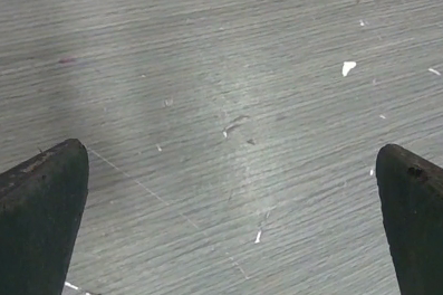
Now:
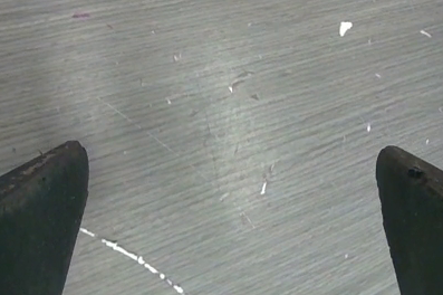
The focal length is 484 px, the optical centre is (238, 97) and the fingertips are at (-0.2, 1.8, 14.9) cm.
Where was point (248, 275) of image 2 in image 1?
out of view
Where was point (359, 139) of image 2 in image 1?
[361, 183]
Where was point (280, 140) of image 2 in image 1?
[277, 186]
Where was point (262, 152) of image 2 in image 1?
[258, 199]
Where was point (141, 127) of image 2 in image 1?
[129, 176]
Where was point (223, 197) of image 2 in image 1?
[215, 246]
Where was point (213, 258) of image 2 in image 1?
out of view
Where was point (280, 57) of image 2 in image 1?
[278, 100]
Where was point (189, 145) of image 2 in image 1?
[180, 194]
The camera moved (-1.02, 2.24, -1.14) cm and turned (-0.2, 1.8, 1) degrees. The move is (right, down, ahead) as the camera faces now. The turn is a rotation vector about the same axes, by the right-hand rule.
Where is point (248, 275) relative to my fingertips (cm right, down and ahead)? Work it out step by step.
In image 1: out of view, so can't triangulate
Depth ≈ 26.2 cm
Right of the camera = (x - centre x) × depth / focal length = (248 - 238) × 26.2 / 484 = 0.5 cm
Down from the camera = (y - centre y) × depth / focal length = (275 - 97) × 26.2 / 484 = 9.6 cm
From the fingertips = (right, down, depth) - fingertips = (0.5, 9.6, 26.2) - (-0.2, 1.8, 14.9) = (0.7, 7.8, 11.3) cm
Would the fingertips close on that exact spot? no
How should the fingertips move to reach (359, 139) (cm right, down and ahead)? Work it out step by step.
In image 1: (361, 183)
Lens distortion: small
With the camera's turn undone = (361, 183) rotated by (0.2, -1.8, -1) degrees = (346, 179)
Disparity in y = 179 - 139 = 40 px
Pixels from centre = 179 - 97 = 82 px
Depth = (focal length × move down - pixels from centre × move ahead) / disparity = (484 × 2.24 - 82 × (-1.14)) / 40 = (1084.16 - (-93.48)) / 40 = 1177.64 / 40 = 29.4 cm
Right of the camera = (x - centre x) × depth / focal length = (359 - 238) × 29.4 / 484 = 7.3 cm
Down from the camera = (y - centre y) × depth / focal length = (139 - 97) × 29.4 / 484 = 2.6 cm
From the fingertips = (right, down, depth) - fingertips = (7.3, 2.6, 29.4) - (-0.2, 1.8, 14.9) = (7.5, 0.8, 14.5) cm
Would the fingertips close on that exact spot? no
